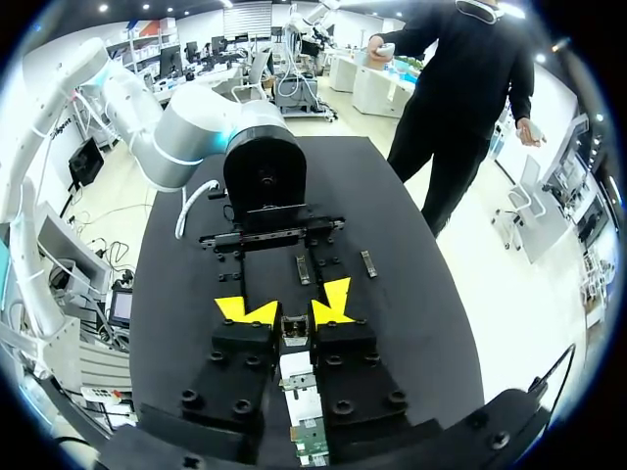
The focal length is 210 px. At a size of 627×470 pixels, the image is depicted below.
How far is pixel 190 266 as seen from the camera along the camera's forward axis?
1.167ft

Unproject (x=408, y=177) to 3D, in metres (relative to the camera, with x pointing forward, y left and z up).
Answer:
(0.963, -0.556, 0.265)

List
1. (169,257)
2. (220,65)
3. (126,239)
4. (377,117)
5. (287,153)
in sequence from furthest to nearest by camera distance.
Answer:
1. (377,117)
2. (220,65)
3. (126,239)
4. (169,257)
5. (287,153)

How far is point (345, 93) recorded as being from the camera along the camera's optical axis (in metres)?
3.162

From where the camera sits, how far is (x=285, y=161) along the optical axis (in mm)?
151

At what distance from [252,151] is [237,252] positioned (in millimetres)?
80

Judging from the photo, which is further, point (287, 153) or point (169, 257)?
point (169, 257)

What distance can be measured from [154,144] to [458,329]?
2.073 feet

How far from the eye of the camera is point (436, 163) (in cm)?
75.3

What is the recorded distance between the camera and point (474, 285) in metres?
1.107

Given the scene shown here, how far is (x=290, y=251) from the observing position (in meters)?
0.389

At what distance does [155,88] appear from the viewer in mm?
1350

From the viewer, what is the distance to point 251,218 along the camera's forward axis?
176 mm

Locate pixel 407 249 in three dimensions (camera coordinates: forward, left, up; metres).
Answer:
(0.395, -0.221, -0.044)

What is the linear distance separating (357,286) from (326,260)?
0.223 meters

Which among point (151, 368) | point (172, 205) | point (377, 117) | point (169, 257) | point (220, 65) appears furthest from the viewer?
point (377, 117)

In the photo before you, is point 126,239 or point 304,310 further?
point 126,239

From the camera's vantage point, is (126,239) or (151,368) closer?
(151,368)

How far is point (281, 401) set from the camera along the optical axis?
230 millimetres

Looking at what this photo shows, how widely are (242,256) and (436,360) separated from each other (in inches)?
14.78

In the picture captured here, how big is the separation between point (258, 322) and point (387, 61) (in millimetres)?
3348

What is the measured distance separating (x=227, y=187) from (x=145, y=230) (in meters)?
0.401

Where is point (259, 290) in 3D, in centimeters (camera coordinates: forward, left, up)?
(34.1, 7.3, -10.7)
